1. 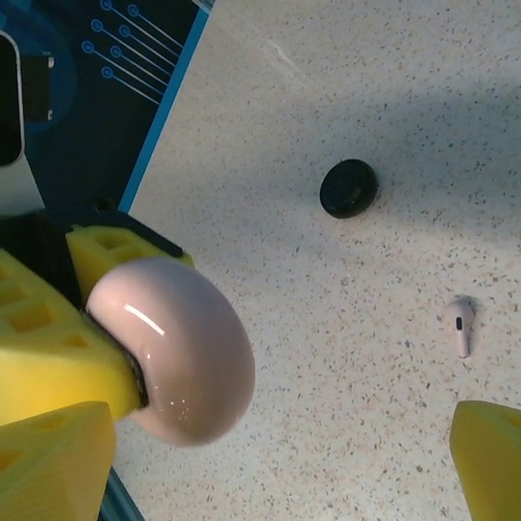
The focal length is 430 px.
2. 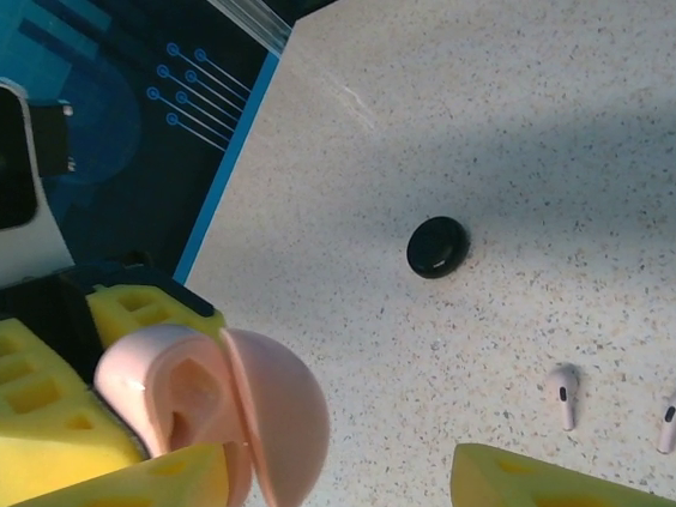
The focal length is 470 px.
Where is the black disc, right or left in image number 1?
Right
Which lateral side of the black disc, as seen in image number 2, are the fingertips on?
Left
